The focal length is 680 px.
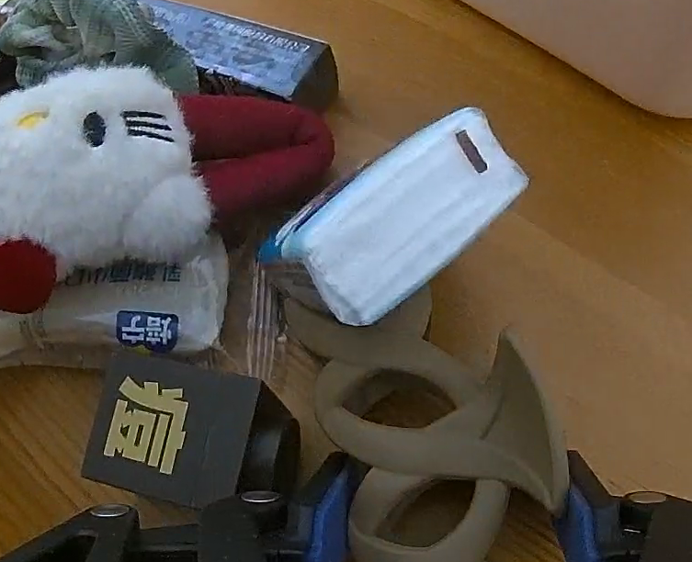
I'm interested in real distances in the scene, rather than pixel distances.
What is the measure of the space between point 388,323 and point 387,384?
0.01 meters

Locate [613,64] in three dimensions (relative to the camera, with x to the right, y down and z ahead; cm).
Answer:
(7.4, -6.2, 17.6)

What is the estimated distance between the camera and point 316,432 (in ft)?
0.55

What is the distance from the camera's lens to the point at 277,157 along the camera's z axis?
0.599 feet

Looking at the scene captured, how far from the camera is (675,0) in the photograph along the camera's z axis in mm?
137

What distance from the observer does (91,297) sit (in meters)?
0.17

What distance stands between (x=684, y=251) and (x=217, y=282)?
131 millimetres

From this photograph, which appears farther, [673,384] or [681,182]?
[681,182]

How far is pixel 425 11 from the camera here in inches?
9.03

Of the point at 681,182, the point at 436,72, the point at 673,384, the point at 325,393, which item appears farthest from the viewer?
the point at 436,72

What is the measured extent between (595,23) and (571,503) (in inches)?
5.07

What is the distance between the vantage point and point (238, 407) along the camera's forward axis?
146mm

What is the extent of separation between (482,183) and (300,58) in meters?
0.09

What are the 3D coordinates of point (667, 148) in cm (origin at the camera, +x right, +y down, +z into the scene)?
(9.9, -4.3, 19.5)

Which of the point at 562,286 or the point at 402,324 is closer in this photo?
the point at 402,324

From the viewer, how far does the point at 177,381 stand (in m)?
0.15

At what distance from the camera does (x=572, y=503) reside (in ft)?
0.35

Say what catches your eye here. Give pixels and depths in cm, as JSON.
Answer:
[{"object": "gold character", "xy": [171, 423], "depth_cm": 14.7}, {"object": "blue tissue pack", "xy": [405, 222], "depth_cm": 12.6}, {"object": "white snack wrapper", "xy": [129, 309], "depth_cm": 16.7}]
